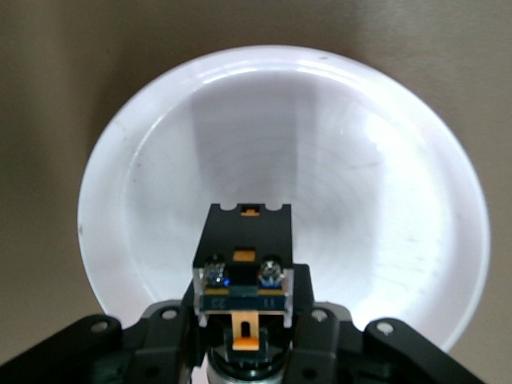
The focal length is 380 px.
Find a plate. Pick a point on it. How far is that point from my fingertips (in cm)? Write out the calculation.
Where the fingertips would meet: at (256, 287), depth ≈ 16.4 cm
Plate: at (302, 127), depth ≈ 17.2 cm
Forward = object depth − fingertip depth = 17.2 − 16.4 = 0.8 cm
Right of the fingertips ≈ 2.0 cm
Down from the fingertips ≈ -6.9 cm
Distance = √(forward² + right² + down²) = √(0.8² + 2.0² + (-6.9)²) = 7.2 cm
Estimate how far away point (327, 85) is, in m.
0.16
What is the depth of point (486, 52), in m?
0.16
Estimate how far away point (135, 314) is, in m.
0.20
